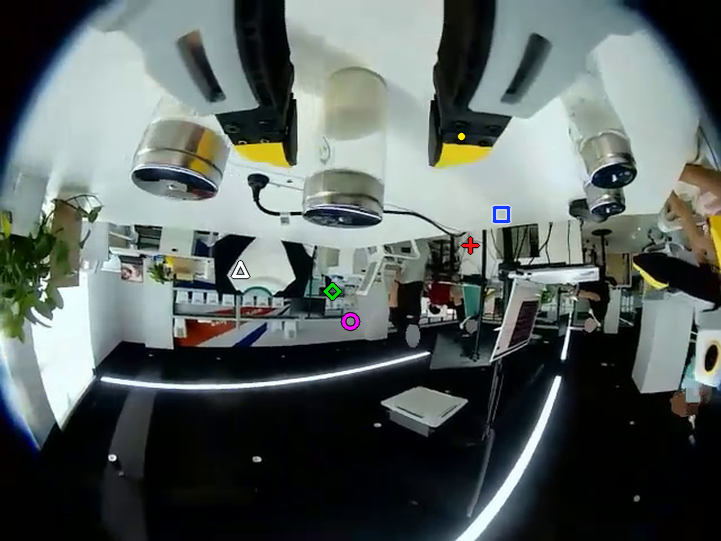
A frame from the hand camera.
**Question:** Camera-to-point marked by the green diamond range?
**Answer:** approximately 5.6 meters

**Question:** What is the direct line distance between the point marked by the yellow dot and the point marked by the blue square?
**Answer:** approximately 0.5 meters

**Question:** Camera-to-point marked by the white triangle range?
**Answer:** approximately 1.0 meters

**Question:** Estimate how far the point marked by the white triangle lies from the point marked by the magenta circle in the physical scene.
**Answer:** approximately 5.2 meters

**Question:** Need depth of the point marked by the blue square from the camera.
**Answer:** approximately 0.4 meters

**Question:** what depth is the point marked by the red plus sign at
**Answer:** approximately 1.9 meters

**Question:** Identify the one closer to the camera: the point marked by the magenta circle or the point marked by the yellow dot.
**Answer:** the point marked by the yellow dot

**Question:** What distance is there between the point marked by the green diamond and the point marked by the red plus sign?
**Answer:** approximately 4.2 meters

